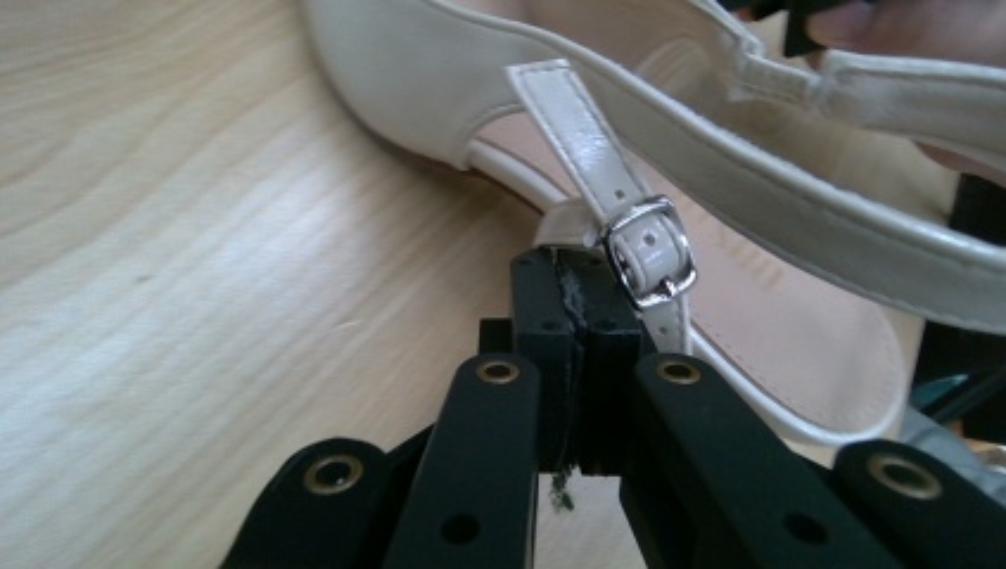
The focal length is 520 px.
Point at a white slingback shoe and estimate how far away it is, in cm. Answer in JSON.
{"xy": [430, 62], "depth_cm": 12.5}
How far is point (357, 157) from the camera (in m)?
0.144
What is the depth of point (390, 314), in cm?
13.4
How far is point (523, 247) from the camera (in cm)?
15.9
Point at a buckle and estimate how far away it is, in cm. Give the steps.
Location: (658, 205)
Edge pixels: (630, 210), (673, 296)
Apparent size = sqrt((673 - 630)**2 + (296 - 210)**2) = 96 px
Real size ~ 1.9 cm
Depth = focal length * real size / apparent size = 520 * 1.9 / 96 = 10.3 cm
